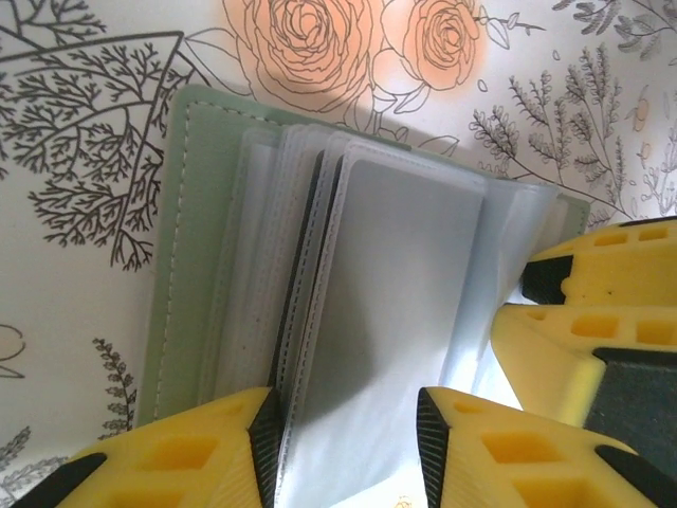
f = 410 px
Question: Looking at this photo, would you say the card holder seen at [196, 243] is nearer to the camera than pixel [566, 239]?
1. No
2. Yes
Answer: 2. Yes

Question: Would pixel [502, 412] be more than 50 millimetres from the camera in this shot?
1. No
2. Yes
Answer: 2. Yes

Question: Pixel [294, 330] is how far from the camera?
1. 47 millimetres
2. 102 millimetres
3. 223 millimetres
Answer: 2. 102 millimetres

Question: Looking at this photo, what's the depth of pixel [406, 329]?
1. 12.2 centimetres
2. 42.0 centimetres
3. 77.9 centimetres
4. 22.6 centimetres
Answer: 1. 12.2 centimetres

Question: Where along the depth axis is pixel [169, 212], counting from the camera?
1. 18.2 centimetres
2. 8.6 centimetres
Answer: 2. 8.6 centimetres

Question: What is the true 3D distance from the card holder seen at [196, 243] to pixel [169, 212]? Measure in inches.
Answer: 0.3 inches

